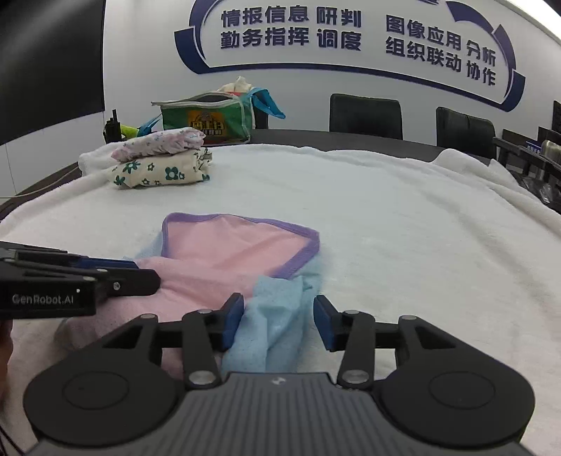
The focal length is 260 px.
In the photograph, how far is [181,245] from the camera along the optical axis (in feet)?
0.809

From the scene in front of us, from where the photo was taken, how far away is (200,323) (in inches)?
3.46

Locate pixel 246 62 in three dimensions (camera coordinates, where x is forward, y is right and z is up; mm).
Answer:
(2158, -321, 1733)

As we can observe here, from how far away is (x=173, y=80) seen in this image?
2.282 metres

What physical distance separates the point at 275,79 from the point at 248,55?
0.381 meters

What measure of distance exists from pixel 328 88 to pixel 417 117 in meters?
0.955

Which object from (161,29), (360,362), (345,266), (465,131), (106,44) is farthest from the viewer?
(161,29)

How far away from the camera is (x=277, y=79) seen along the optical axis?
2.220m

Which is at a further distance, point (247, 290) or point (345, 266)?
point (345, 266)

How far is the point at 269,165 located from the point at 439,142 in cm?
134.7

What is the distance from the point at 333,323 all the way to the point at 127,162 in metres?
0.447

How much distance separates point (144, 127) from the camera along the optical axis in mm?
728

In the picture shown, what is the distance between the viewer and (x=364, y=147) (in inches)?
28.23

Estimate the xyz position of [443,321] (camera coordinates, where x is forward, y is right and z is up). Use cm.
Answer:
(16.2, 12.3, -6.3)

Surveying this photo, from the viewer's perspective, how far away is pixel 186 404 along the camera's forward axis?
45mm

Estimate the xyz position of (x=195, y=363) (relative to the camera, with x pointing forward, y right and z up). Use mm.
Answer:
(61, -22, -33)

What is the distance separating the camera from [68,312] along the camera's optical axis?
9.4 cm

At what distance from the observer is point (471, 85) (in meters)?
1.860

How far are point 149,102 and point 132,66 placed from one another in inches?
21.27

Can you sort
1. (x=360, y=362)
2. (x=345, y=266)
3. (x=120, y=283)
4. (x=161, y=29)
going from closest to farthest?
(x=360, y=362) → (x=120, y=283) → (x=345, y=266) → (x=161, y=29)

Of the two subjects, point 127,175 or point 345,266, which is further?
point 127,175

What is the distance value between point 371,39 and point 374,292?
2.710 m
